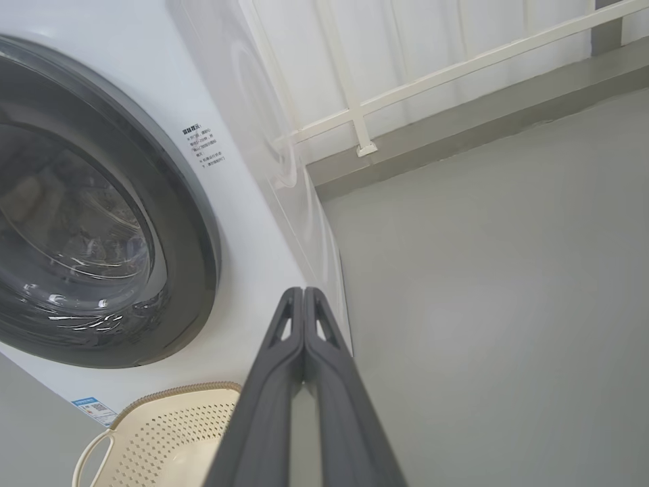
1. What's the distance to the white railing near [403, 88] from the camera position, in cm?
Approximately 123.6 cm.
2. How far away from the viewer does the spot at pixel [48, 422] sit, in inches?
It's about 31.4 in away.
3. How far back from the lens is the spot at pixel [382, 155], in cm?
Its depth is about 126.2 cm.
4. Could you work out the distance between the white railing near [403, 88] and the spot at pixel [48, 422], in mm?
It's about 1539 mm.
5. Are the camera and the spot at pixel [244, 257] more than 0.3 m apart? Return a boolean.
True
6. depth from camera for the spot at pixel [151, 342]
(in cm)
48.4 cm, roughly.
